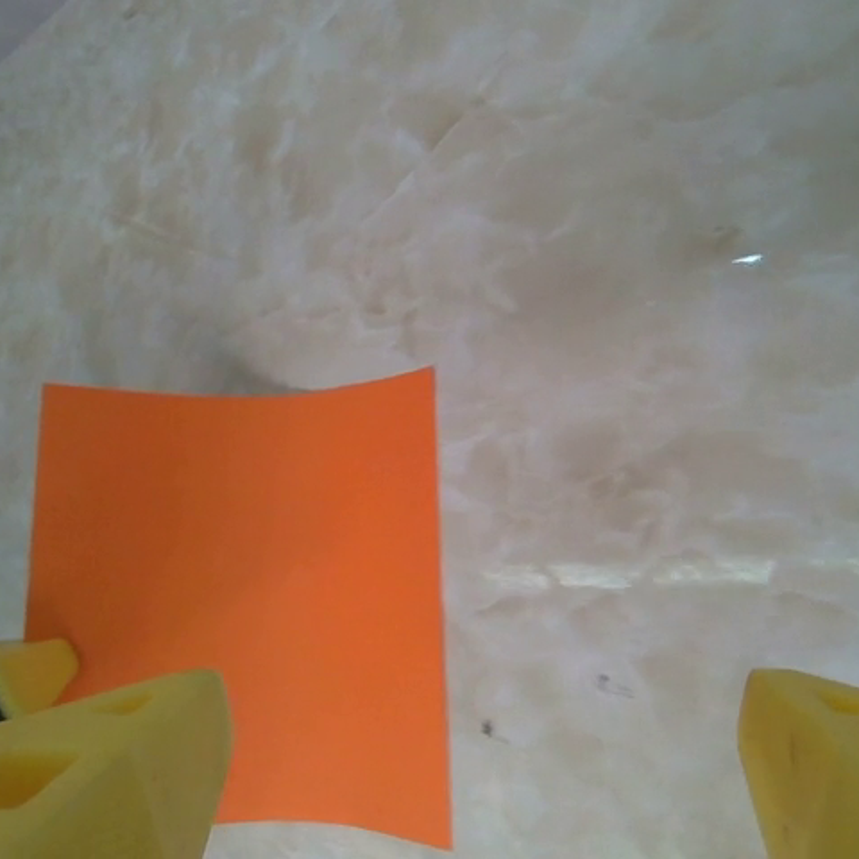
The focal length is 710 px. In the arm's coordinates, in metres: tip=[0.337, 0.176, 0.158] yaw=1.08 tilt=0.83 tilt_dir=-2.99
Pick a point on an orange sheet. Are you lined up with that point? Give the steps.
Orange sheet: at (249, 537)
Where the gripper would land if it went straight down: (752, 621)
Gap right in the image ≈ -0.213 m
Gap up in the image ≈ 0.031 m
Image right, in the arm's axes = (cos(yaw), sin(yaw)) = (cos(1.08), sin(1.08)) = (0.471, 0.882)
Image up, in the arm's axes = (-sin(yaw), cos(yaw)) = (-0.882, 0.471)
Move = gap right × image right + gap up × image up = -0.213 × (0.471, 0.882) + 0.031 × (-0.882, 0.471) = (-0.128, -0.173) m
Target = tip + move = (0.337, 0.176) + (-0.128, -0.173) = (0.209, 0.003) m
Distance to move = √((-0.128)² + (-0.173)²) = 0.215 m
Lined up (within 0.02 m)? 0.215 ≥ 0.02, so no
